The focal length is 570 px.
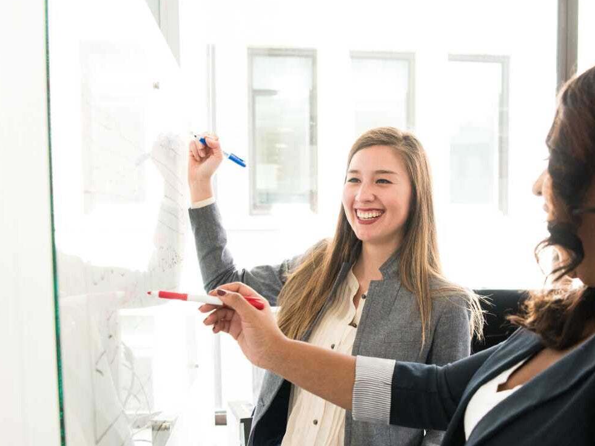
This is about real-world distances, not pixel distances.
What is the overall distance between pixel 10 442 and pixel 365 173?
1216mm

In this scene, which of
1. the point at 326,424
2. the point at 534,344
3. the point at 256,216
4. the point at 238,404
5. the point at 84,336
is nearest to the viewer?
the point at 84,336

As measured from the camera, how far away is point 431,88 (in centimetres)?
286

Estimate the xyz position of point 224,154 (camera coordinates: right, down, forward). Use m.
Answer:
(-0.20, -0.18, 1.56)

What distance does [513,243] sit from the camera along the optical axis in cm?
296

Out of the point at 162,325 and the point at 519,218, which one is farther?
the point at 519,218

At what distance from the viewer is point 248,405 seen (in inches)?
82.5

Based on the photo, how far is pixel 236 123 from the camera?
8.80 feet

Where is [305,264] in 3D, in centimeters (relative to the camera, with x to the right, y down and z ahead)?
(2, 12, 165)

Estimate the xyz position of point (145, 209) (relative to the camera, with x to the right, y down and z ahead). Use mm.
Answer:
(-252, -22, 954)

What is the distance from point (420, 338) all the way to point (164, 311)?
0.65 metres

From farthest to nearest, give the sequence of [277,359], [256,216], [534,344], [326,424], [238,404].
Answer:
[256,216], [238,404], [326,424], [277,359], [534,344]

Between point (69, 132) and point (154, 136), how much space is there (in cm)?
51

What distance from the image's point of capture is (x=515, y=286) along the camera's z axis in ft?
9.54

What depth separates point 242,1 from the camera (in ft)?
8.76

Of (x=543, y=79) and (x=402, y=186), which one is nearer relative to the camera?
(x=402, y=186)

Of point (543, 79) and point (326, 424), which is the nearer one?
point (326, 424)

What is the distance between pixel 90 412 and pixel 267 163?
2187 mm

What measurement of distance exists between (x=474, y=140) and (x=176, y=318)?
2137mm

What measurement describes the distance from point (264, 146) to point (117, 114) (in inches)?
77.4

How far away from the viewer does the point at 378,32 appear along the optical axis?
2.77 m

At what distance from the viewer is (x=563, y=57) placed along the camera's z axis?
2.94 m

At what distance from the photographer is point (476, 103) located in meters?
2.93
